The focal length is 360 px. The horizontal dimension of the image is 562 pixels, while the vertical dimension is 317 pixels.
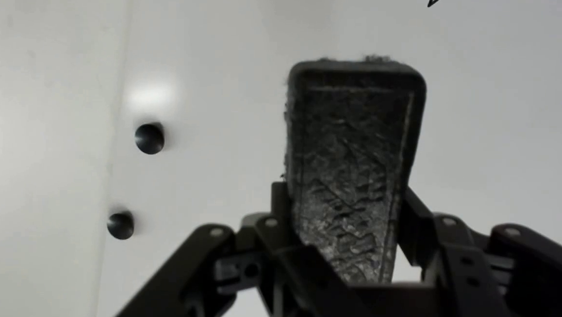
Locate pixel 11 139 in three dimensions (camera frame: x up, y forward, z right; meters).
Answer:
(0.020, 0.377, -0.291)

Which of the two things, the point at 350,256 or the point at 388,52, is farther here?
the point at 388,52

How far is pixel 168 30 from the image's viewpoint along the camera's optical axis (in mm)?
327

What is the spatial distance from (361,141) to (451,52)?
0.726 feet

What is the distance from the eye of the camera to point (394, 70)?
0.12m

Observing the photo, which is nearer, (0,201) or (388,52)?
(388,52)

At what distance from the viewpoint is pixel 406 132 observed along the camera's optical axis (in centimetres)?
13.0

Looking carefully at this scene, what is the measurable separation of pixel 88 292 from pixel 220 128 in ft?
0.82

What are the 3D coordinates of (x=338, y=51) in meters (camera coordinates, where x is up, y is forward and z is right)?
(0.093, 0.314, 0.050)

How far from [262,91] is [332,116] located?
0.21 metres

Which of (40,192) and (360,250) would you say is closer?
(360,250)

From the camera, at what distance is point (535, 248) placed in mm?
109

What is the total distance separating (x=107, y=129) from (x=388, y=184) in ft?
1.02

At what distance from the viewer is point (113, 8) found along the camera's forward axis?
1.084ft

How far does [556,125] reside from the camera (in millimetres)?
302

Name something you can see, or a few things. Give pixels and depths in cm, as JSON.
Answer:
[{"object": "white board", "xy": [221, 134], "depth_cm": 34.2}, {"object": "duster", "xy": [351, 153], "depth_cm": 13.2}]

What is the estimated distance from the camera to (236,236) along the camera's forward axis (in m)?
0.12

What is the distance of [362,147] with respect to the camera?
13.2 centimetres
